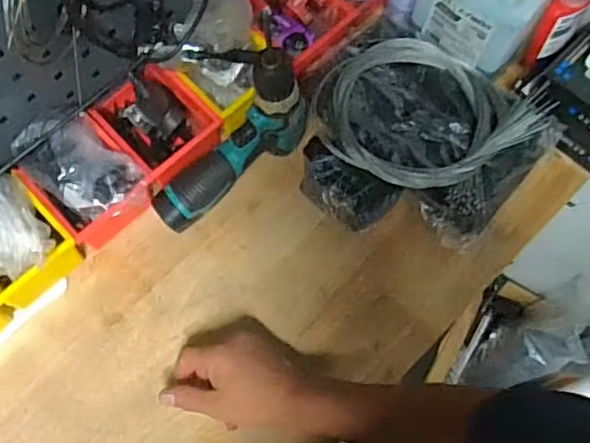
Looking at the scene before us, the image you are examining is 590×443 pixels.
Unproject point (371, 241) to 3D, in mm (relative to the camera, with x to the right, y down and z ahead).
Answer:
(85, 23, 689)

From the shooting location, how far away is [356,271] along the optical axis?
0.683 m

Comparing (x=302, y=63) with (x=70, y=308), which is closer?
(x=70, y=308)

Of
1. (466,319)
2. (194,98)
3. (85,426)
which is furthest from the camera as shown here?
(466,319)

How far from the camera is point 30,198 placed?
619mm

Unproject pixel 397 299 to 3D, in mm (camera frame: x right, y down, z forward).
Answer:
(111, 88, 677)

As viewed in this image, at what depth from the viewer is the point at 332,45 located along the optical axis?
2.342 ft

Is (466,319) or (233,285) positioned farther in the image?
(466,319)

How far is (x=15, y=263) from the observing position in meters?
0.597

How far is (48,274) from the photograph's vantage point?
2.168ft

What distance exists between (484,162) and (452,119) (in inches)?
2.49

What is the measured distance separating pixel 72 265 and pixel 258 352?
245mm

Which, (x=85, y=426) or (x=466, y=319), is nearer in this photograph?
(x=85, y=426)

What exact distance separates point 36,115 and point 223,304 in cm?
28.9

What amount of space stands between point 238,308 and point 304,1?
36.1 cm

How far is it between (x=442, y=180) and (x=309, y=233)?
0.155 meters

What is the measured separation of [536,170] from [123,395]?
52.2cm

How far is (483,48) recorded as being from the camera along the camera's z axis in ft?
2.167

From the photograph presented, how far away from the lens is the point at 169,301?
0.661 m

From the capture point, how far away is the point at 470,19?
0.646 metres

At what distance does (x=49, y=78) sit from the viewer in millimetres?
619

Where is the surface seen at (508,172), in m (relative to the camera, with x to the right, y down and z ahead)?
(0.229, -0.052, 0.677)

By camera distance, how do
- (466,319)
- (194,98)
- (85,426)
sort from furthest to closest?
(466,319), (194,98), (85,426)
